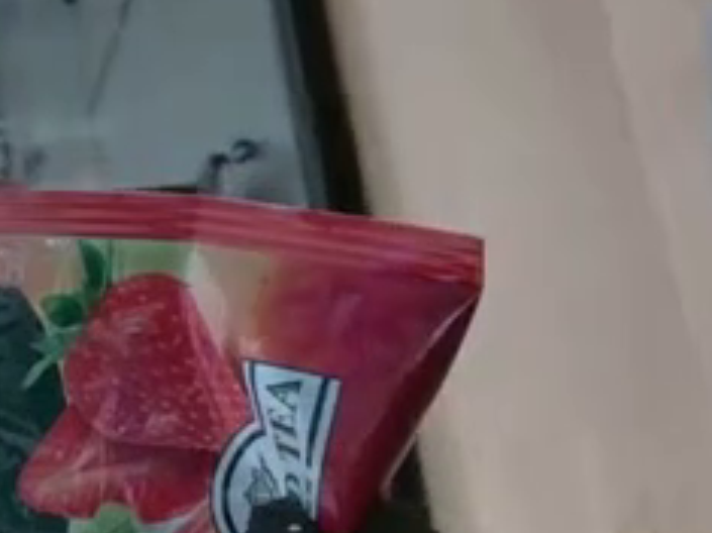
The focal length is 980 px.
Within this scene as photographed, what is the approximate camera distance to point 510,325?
328 millimetres

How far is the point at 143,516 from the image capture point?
0.339 feet

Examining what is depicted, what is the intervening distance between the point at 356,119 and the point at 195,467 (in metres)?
0.33

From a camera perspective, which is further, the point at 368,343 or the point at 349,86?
the point at 349,86

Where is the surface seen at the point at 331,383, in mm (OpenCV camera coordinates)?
(-3, 12, 100)

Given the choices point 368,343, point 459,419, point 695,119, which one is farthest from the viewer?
point 459,419

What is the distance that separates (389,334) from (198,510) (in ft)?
0.09

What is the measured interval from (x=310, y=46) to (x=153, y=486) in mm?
346

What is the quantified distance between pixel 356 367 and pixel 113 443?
0.03 metres

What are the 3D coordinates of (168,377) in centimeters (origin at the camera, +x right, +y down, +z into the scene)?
(-2.0, 1.2, 10.2)

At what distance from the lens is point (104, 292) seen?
0.10m

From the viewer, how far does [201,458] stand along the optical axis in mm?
102

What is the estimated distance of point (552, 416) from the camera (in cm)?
31.1

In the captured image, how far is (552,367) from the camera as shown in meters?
0.31

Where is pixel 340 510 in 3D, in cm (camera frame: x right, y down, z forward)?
(-0.2, 2.5, 9.9)

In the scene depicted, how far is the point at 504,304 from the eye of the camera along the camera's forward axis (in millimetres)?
329

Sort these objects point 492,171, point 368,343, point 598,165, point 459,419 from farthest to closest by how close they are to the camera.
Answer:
1. point 459,419
2. point 492,171
3. point 598,165
4. point 368,343

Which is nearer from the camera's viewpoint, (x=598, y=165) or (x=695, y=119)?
(x=695, y=119)

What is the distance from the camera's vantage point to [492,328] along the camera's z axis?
338mm

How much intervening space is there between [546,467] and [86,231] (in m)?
0.24

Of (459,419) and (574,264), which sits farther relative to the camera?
(459,419)

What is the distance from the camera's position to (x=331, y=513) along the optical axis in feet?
0.33
